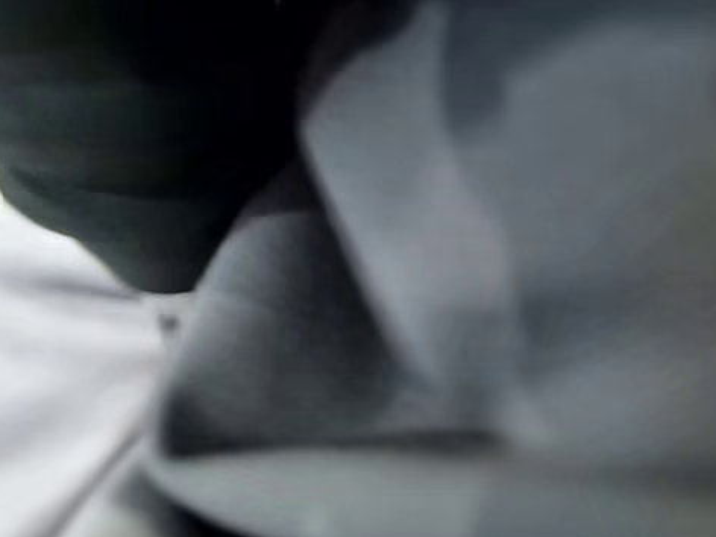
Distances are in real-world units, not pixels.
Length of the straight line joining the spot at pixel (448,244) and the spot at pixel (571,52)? Approx. 4.6 centimeters
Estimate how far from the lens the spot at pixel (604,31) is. Approx. 7.7 centimeters
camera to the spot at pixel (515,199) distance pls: Approx. 6.5 centimeters
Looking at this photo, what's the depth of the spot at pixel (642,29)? Approx. 7.6 centimeters
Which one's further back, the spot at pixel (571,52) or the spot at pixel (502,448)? The spot at pixel (571,52)
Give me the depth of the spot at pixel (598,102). Approx. 8.0 centimeters
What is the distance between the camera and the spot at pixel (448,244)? Approx. 7.0 centimeters
